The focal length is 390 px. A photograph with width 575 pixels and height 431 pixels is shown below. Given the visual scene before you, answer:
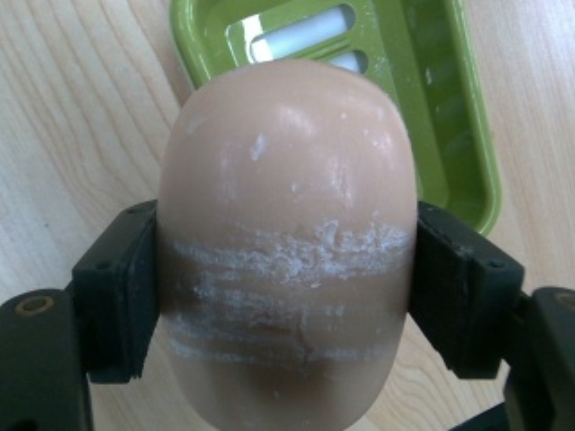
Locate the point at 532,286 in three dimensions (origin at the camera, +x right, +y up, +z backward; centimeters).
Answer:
(13.1, -3.8, -21.9)

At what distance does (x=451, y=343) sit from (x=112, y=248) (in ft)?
0.23

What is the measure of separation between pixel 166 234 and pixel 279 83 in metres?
0.04

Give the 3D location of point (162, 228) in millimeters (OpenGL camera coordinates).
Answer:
(-27, -3, -82)

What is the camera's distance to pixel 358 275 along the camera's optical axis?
0.257ft

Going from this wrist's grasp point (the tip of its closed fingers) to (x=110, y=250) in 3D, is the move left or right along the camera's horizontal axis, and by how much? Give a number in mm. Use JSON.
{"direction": "left", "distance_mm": 33}

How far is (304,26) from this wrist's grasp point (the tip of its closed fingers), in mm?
88

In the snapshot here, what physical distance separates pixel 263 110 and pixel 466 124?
108 millimetres

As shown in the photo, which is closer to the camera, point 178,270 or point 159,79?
point 178,270

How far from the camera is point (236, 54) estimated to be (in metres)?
0.15

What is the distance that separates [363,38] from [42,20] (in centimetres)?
12.1

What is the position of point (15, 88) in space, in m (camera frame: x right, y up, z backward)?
(-0.101, 0.047, -0.137)

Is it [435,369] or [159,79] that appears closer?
[159,79]

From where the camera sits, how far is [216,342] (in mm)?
81

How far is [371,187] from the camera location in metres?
0.08

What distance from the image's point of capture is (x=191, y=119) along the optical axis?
0.08 metres

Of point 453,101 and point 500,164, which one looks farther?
point 500,164

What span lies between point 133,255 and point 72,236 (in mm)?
102

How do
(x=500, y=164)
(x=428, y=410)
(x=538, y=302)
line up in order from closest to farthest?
(x=538, y=302)
(x=500, y=164)
(x=428, y=410)

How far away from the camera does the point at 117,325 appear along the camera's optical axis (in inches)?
2.63

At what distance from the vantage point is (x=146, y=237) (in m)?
0.08

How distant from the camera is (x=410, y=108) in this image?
163 mm

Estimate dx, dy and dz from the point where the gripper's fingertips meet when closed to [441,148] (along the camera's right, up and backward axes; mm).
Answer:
(62, 34, -52)

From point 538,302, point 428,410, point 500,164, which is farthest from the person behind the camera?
point 428,410

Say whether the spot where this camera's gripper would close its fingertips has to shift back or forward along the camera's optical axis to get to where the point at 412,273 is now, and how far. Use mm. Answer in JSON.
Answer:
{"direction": "back", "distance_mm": 21}

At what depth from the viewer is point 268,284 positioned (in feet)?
0.25

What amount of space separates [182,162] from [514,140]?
0.18m
